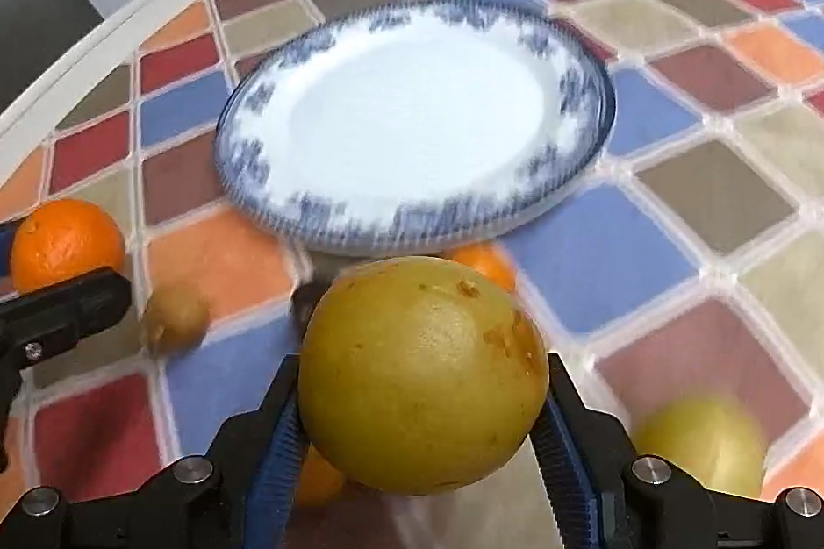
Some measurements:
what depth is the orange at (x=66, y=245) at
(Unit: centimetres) 13.0 cm.
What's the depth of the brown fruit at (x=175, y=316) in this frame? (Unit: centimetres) 19.7 cm.
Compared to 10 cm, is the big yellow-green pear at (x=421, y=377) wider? No.
